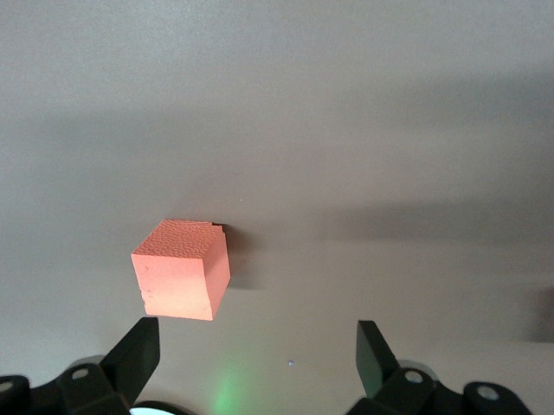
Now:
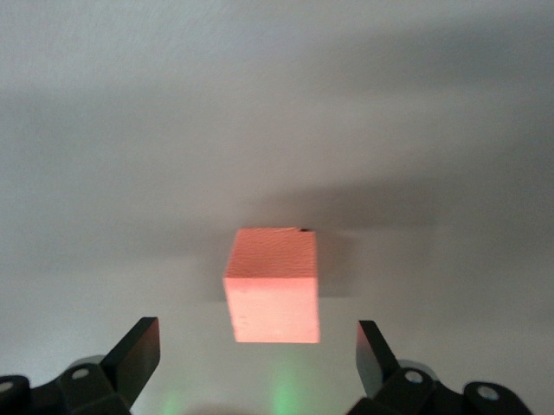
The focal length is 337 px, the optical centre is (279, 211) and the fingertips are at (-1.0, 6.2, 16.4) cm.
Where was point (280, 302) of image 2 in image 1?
[178, 279]
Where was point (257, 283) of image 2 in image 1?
[158, 260]
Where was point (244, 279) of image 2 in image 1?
[148, 256]
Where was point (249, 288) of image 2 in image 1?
[152, 264]
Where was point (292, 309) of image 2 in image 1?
[188, 286]
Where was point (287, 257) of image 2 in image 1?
[190, 242]
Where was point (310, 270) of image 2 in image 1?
[203, 253]
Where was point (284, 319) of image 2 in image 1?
[182, 295]
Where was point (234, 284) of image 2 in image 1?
[139, 260]
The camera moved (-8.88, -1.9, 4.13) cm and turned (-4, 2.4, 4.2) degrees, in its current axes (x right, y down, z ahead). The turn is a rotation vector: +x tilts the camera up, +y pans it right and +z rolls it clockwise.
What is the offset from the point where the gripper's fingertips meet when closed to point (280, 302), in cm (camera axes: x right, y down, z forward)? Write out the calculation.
In image 1: (178, 279)
Lens distortion: small
Without the rotation = (178, 279) rotated by (4, -2.4, -4.2) degrees = (168, 263)
Parallax in x = 168 - 280 = -112 px
Pixels from centre = 168 - 279 = -111 px
Depth = (focal length * move right - pixels from centre * move ahead) / parallax = (337 * (-8.88) - (-111) * 4.13) / (-112) = (-2992.56 - (-458.43)) / (-112) = -2534.13 / (-112) = 22.6 cm
Right of the camera = (x - centre x) * depth / focal length = (280 - 279) * 22.6 / 337 = 0.1 cm
Down from the camera = (y - centre y) * depth / focal length = (302 - 211) * 22.6 / 337 = 6.1 cm
From the fingertips = (right, down, depth) - fingertips = (0.1, 6.1, 22.6) - (-1.0, 6.2, 16.4) = (1.1, -0.1, 6.2) cm
Between the fingers? no
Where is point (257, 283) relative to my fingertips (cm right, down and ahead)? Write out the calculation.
In image 1: (158, 260)
Lens distortion: small
Without the rotation = (158, 260) rotated by (4, -2.4, -4.2) degrees = (146, 246)
Parallax in x = 146 - 257 = -111 px
Pixels from centre = 146 - 279 = -133 px
Depth = (focal length * move right - pixels from centre * move ahead) / parallax = (337 * (-8.88) - (-133) * 4.13) / (-111) = (-2992.56 - (-549.29)) / (-111) = -2443.27 / (-111) = 22.0 cm
Right of the camera = (x - centre x) * depth / focal length = (257 - 279) * 22.0 / 337 = -1.4 cm
Down from the camera = (y - centre y) * depth / focal length = (283 - 211) * 22.0 / 337 = 4.7 cm
From the fingertips = (right, down, depth) - fingertips = (-1.4, 4.7, 22.0) - (-1.0, 6.2, 16.4) = (-0.4, -1.5, 5.6) cm
Between the fingers? no
